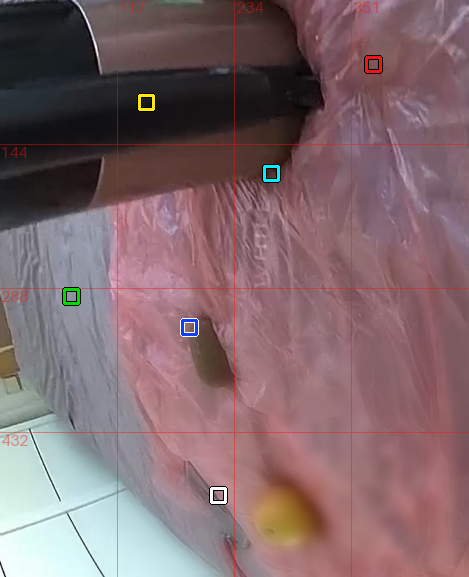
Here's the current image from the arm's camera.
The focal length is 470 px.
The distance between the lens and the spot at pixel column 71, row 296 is 992 mm.
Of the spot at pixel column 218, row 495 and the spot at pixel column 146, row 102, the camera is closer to the spot at pixel column 146, row 102.
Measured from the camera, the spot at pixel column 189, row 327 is 492 mm away.
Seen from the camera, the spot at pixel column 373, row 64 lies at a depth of 224 mm.
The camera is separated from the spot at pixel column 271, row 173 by 362 mm.
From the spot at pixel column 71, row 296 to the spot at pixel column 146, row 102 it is 880 mm.
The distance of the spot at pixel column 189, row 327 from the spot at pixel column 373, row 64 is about 334 mm.
